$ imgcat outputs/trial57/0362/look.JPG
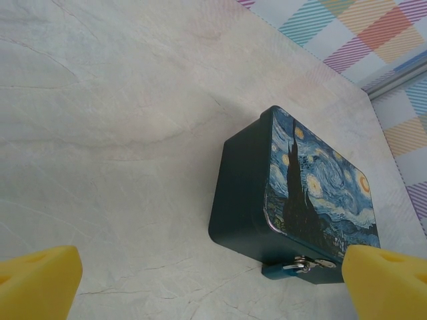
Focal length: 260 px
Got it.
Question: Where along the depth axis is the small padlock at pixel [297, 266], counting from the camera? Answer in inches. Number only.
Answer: 9.4

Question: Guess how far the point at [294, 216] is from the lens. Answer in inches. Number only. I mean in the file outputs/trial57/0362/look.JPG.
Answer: 8.1

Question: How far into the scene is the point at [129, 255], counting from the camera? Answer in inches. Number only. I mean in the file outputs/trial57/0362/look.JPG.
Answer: 7.6

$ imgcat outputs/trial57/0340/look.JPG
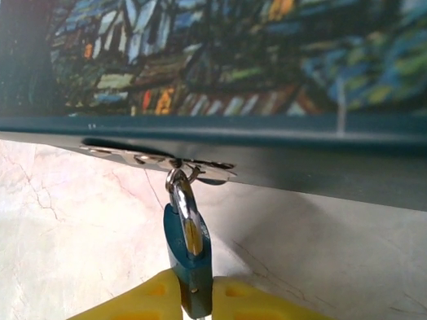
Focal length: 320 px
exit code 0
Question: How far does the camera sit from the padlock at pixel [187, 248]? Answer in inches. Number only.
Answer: 3.1

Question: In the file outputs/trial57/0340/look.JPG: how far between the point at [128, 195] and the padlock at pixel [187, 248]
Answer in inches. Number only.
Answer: 3.2

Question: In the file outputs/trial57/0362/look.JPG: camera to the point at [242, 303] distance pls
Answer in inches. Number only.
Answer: 9.3

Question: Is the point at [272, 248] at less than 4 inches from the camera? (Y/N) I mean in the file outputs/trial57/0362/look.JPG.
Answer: N

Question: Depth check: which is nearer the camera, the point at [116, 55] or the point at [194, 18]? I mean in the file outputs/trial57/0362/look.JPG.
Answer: point at [116, 55]

